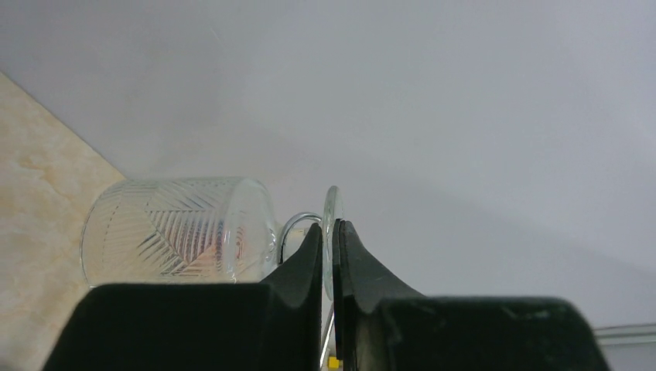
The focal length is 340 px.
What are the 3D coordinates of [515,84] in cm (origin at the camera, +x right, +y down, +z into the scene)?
(18.7, -10.4, 34.1)

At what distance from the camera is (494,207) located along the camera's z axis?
18.63 inches

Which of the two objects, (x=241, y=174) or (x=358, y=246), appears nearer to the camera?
(x=358, y=246)

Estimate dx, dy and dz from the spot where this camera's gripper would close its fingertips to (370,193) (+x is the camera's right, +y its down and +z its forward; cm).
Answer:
(5.2, -0.8, 31.8)

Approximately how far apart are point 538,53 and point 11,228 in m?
0.544

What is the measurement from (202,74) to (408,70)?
215 millimetres

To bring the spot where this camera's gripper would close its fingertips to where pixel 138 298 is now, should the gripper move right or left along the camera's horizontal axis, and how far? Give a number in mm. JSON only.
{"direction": "left", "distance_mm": 20}

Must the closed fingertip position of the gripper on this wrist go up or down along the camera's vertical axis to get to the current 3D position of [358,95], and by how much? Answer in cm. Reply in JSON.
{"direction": "up", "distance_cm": 11.6}

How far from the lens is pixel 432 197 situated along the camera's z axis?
466 millimetres

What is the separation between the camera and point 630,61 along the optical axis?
317 millimetres

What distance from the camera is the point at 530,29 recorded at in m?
0.302

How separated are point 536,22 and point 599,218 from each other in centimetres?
32.8

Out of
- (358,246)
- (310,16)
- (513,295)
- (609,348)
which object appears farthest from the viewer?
(609,348)

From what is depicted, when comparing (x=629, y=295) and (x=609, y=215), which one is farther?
(x=629, y=295)

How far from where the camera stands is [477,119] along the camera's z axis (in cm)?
37.3

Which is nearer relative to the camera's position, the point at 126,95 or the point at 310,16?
the point at 310,16

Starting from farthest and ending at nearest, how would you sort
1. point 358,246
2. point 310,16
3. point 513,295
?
point 310,16 → point 358,246 → point 513,295

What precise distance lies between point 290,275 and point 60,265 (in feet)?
1.313

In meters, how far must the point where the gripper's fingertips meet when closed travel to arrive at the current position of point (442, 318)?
0.118

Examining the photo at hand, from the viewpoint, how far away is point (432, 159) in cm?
41.8

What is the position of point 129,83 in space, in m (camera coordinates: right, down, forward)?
(-0.222, -0.112, 0.361)

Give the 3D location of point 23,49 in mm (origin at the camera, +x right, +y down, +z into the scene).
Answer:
(-316, -139, 338)

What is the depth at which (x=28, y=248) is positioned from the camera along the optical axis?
1.106ft

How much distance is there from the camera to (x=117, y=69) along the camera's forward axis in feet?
1.151

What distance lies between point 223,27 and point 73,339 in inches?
13.34

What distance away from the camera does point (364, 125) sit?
1.273 ft

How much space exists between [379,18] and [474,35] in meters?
0.091
